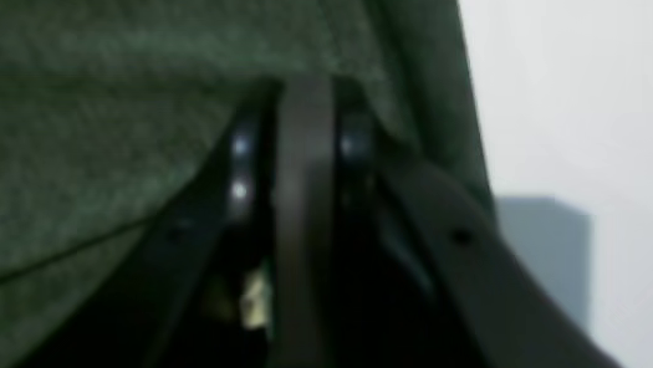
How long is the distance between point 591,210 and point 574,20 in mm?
32

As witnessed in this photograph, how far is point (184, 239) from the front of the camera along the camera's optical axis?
0.277ft

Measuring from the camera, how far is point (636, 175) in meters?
0.12

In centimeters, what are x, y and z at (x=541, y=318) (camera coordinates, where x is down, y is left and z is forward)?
(1.4, -2.2, 7.1)

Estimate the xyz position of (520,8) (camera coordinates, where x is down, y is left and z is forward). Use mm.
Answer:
(-28, -31, 110)

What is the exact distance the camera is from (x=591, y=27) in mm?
110

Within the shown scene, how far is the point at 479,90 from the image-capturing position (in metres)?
0.11

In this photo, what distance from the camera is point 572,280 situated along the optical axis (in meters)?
0.12

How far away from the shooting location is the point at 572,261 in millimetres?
119

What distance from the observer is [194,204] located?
0.09m

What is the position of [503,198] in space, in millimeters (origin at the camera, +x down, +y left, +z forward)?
(2, -30, 118)

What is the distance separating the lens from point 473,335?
6.9 centimetres

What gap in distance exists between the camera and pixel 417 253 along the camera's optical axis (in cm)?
8.6
